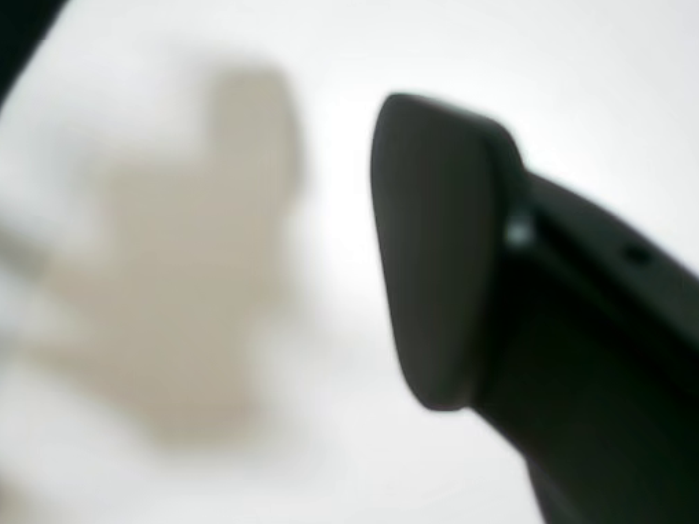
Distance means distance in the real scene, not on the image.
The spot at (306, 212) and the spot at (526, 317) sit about 6 centimetres from each other.
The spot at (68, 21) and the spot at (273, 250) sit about 5 centimetres from each other.
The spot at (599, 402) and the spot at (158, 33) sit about 9 centimetres from each other.
